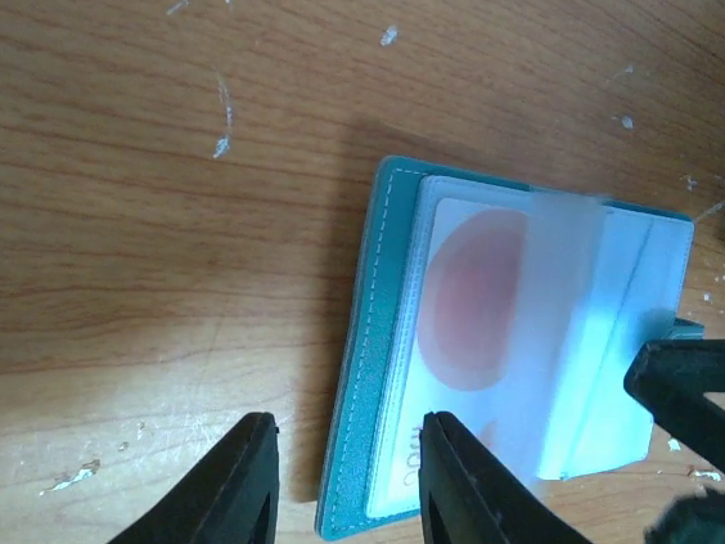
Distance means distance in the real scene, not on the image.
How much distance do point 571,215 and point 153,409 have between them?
0.132 meters

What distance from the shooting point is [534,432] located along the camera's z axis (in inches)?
6.69

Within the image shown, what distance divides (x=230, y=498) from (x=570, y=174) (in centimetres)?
15.2

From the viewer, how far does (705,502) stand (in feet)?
0.266

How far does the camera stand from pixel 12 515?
0.107 meters

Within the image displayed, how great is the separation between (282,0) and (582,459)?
0.582 ft

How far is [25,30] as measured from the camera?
0.303 ft

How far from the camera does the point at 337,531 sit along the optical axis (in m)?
0.137

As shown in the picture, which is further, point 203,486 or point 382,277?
point 382,277

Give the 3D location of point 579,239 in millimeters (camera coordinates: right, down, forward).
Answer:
(69, -10, 162)

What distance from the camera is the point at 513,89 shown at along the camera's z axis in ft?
0.507

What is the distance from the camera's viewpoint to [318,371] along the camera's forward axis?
13.9 cm

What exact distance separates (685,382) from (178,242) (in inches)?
4.82

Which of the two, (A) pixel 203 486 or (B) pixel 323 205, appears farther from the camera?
(B) pixel 323 205

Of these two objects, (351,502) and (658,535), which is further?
(351,502)

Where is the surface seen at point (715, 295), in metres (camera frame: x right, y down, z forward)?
(0.161, 0.010, 0.234)

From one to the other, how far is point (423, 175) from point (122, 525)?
0.113 m

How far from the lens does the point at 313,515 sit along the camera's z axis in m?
0.147

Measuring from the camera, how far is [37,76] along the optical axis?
3.73 inches

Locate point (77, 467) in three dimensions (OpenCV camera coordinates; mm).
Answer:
(-65, 45, 112)

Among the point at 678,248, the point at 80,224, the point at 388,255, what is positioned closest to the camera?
the point at 80,224

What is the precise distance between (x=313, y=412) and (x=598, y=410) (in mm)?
106

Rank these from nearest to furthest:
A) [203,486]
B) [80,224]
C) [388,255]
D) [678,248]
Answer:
[203,486], [80,224], [388,255], [678,248]
